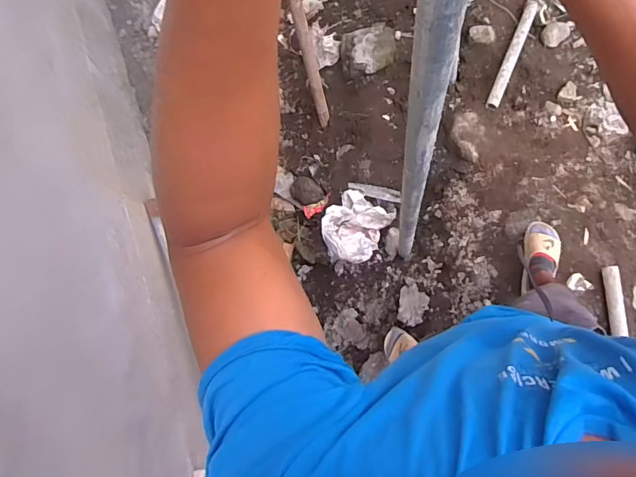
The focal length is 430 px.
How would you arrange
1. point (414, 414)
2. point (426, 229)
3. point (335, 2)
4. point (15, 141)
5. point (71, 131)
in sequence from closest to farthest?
point (414, 414) < point (15, 141) < point (71, 131) < point (426, 229) < point (335, 2)

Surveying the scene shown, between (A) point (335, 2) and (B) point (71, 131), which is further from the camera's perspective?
(A) point (335, 2)

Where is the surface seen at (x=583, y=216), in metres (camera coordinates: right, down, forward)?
(0.923, -0.076, 1.393)

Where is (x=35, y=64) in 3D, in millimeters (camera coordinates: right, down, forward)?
(-837, -527, 1354)

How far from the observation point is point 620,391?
240 millimetres

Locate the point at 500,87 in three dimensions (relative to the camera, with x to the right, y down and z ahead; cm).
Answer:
(72.8, -59.9, 158.8)

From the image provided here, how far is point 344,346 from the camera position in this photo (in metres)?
1.568

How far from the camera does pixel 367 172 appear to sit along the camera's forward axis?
1750mm

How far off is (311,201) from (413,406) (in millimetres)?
1539

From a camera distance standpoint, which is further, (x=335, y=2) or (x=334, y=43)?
(x=335, y=2)

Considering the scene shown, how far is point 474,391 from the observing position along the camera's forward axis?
287 millimetres

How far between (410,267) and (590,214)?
2.141 feet

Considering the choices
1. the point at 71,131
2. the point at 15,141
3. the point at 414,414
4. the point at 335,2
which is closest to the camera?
the point at 414,414

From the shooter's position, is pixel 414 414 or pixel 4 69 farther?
pixel 4 69

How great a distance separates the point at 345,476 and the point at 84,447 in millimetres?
862

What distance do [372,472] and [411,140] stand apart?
51.9cm

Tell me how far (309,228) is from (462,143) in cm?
69.5

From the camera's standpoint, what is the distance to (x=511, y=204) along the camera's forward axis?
1495 mm

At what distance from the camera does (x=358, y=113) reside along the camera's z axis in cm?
178.5

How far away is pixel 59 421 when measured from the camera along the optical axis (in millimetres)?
882

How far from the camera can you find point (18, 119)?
1.192 m

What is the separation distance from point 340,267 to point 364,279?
0.366ft

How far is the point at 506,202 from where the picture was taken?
4.929ft
